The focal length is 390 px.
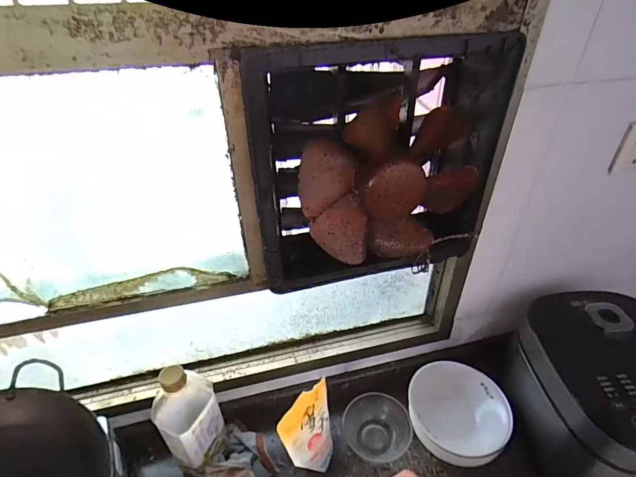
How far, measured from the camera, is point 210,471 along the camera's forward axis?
0.64 m

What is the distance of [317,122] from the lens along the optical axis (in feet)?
1.72

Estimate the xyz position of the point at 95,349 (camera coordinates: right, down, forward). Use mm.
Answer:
(-362, 181, 640)

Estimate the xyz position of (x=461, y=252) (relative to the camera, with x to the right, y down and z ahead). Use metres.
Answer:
(0.238, 0.024, 0.633)

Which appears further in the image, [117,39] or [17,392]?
[17,392]

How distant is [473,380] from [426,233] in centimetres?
36.2

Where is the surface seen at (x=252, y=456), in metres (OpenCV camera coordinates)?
(-0.111, 0.370, 0.658)

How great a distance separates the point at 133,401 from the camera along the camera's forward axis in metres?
0.67

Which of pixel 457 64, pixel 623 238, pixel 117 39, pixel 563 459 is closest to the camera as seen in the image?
pixel 117 39

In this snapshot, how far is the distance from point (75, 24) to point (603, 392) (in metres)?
0.77

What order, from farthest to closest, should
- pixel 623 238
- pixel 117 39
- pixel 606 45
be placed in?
pixel 623 238, pixel 606 45, pixel 117 39

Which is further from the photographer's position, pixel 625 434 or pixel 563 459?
pixel 563 459

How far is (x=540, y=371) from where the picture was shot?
2.039 ft

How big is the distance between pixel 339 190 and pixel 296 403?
33.1 cm

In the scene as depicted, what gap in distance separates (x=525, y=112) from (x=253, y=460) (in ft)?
2.34

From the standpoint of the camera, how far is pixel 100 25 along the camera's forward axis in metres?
0.35

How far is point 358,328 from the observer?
776 millimetres

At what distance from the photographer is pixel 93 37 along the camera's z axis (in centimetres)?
35.2

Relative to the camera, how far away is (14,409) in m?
0.54

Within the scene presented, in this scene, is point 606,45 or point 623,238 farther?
point 623,238

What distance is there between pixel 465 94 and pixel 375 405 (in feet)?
1.86

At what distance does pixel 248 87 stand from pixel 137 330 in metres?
0.46

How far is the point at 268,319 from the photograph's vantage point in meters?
0.69
